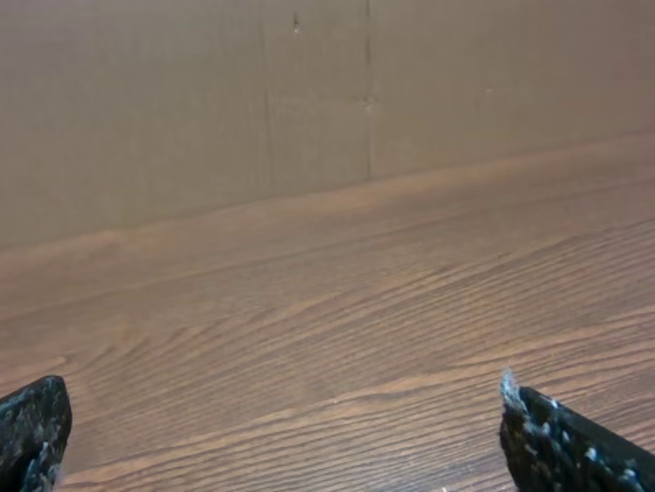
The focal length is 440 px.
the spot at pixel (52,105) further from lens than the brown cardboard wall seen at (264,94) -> Nope.
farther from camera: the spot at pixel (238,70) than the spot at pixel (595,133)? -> Nope.
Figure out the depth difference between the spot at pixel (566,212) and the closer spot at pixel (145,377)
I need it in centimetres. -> About 21.9 cm.
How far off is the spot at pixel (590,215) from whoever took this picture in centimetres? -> About 55.0 cm.
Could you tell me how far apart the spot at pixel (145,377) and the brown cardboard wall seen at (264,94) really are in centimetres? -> About 39.2 cm.
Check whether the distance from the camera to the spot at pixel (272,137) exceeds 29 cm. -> Yep.
